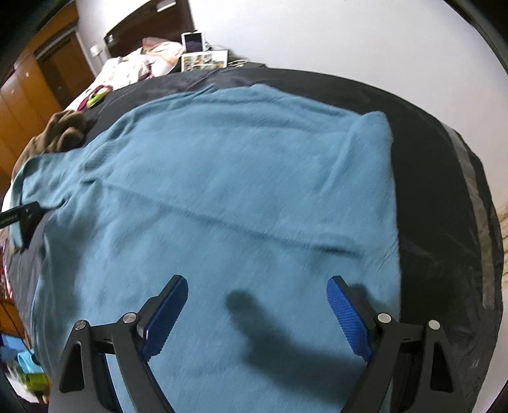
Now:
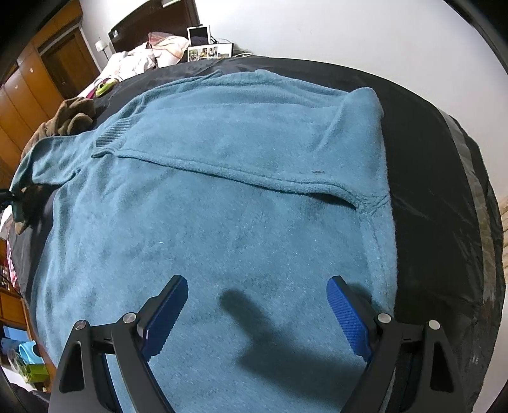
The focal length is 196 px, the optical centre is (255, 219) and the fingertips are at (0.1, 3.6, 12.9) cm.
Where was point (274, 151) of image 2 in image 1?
[276, 194]
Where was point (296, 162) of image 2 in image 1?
[299, 208]
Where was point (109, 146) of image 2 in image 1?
[97, 172]
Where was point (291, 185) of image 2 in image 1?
[296, 237]
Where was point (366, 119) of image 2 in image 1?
[377, 153]
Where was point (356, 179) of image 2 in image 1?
[365, 227]
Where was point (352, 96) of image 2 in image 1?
[361, 123]
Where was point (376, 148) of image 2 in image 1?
[387, 187]
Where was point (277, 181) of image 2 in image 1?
[279, 232]
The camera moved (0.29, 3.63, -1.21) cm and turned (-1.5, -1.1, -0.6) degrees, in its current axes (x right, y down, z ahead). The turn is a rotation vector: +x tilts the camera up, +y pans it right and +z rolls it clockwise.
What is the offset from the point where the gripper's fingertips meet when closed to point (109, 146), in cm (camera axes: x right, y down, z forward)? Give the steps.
Match in image 1: (97, 172)
Lens distortion: too large to triangulate
Depth ≈ 20.9 cm
Right of the camera ≈ -21.3 cm
Down from the camera ≈ -10.7 cm
From the fingertips = (right, down, depth) - fingertips = (-21.3, -10.7, 20.9) - (0.1, 3.6, 12.9) = (-21.4, -14.3, 8.0) cm
Would the fingertips close on that exact spot? no
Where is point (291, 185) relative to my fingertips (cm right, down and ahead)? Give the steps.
Match in image 1: (296, 237)
Lens distortion: small
Without the rotation = (296, 237) rotated by (1.5, 1.1, 0.6) degrees = (300, 232)
Shift in y = 232 - 185 = 47 px
Pixels from centre = 232 - 219 = 13 px
Depth = (focal length * move down - pixels from centre * move ahead) / shift = (196 * 3.63 - 13 * (-1.21)) / 47 = (711.48 - (-15.73)) / 47 = 727.21 / 47 = 15.5 cm
Right of the camera = (x - centre x) * depth / focal length = (291 - 255) * 15.5 / 196 = 2.8 cm
Down from the camera = (y - centre y) * depth / focal length = (185 - 219) * 15.5 / 196 = -2.7 cm
From the fingertips = (right, down, depth) - fingertips = (2.8, -2.7, 15.5) - (0.1, 3.6, 12.9) = (2.7, -6.3, 2.6) cm
Would the fingertips close on that exact spot? no
